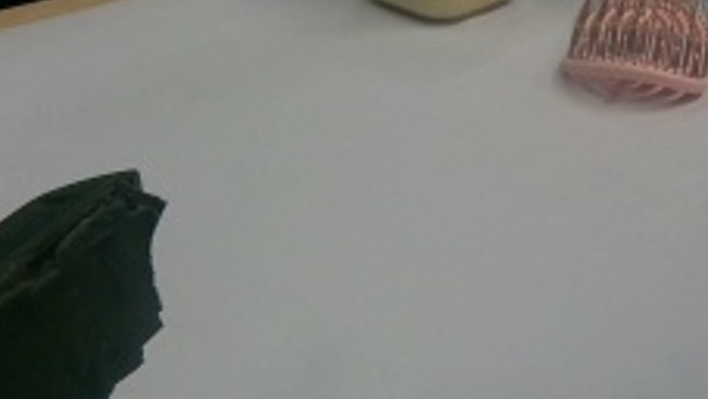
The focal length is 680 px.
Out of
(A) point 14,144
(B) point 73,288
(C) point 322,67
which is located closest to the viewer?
(B) point 73,288

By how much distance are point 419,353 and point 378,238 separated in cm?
5.5

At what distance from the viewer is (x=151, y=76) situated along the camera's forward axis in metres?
0.356

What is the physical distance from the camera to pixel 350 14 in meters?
0.419

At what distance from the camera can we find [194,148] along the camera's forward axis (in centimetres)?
29.6

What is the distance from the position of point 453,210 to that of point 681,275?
0.270 ft

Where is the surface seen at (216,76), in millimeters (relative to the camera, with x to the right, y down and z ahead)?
(-69, -63, 353)

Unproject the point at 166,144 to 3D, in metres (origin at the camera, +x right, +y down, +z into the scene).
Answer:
(-0.079, -0.024, 0.299)

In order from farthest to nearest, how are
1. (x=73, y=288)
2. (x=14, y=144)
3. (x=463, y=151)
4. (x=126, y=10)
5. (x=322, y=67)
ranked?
(x=126, y=10) → (x=322, y=67) → (x=14, y=144) → (x=463, y=151) → (x=73, y=288)

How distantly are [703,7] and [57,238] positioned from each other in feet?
1.204

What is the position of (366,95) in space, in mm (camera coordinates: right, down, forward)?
(7, -51, 329)

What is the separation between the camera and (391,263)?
8.99 inches

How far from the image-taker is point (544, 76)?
33.8 cm

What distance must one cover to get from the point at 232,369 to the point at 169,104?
0.171 m

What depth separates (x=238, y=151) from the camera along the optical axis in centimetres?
29.3

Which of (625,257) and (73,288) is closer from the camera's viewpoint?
(73,288)

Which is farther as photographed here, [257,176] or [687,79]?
[687,79]

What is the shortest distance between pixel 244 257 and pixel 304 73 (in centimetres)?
14.6

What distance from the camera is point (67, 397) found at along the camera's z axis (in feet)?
0.250

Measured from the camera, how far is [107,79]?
35.6 cm

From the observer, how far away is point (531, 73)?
34.1 cm

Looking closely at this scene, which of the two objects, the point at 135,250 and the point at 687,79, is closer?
the point at 135,250

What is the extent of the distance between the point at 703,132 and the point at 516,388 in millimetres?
173
